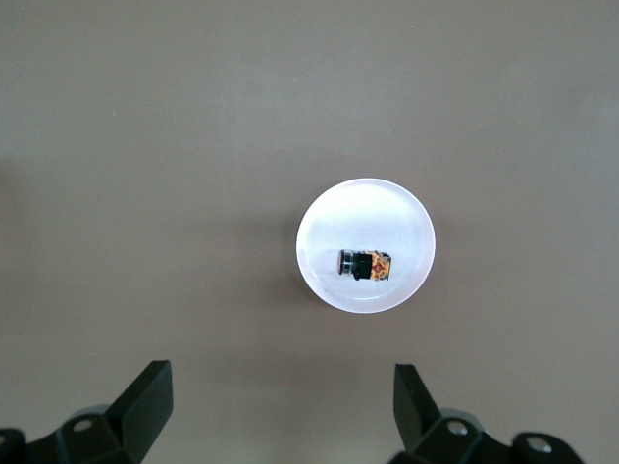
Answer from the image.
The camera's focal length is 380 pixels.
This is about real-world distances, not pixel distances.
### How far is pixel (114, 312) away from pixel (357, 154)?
16.3 inches

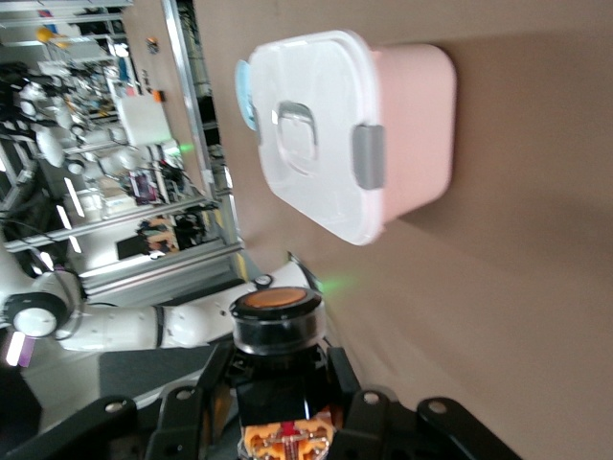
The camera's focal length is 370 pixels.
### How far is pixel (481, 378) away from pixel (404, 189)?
12.4 inches

